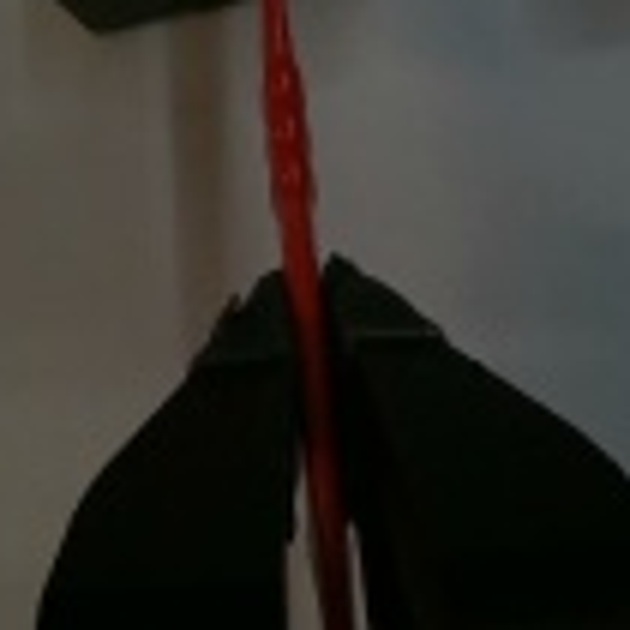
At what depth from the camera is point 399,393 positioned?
10.1 cm

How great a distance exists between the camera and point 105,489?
87mm

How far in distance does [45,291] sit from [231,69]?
0.186ft

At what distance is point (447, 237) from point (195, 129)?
2.30 inches

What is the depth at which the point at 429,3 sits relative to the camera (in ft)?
0.67

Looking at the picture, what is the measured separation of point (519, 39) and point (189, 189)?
7.6 centimetres

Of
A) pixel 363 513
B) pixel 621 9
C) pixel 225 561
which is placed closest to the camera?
pixel 225 561

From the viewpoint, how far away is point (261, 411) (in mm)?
99

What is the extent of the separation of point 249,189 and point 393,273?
3.5cm

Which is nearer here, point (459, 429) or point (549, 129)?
point (459, 429)

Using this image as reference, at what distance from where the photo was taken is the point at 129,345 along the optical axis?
0.21 metres

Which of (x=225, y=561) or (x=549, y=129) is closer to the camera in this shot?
(x=225, y=561)

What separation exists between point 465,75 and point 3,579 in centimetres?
13.3

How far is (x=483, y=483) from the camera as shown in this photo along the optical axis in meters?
0.09

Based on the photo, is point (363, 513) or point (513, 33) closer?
point (363, 513)

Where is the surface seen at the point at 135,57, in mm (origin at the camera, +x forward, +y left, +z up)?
(209, 41, 44)

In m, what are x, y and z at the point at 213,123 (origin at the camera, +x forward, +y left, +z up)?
(0.208, 0.023, 0.032)

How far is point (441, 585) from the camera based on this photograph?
0.08 meters

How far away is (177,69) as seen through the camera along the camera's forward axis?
20.9 centimetres

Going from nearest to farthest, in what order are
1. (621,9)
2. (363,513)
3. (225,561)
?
(225,561) < (363,513) < (621,9)

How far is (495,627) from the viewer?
0.244 feet

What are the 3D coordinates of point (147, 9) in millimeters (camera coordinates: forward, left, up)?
(199, 36, 50)
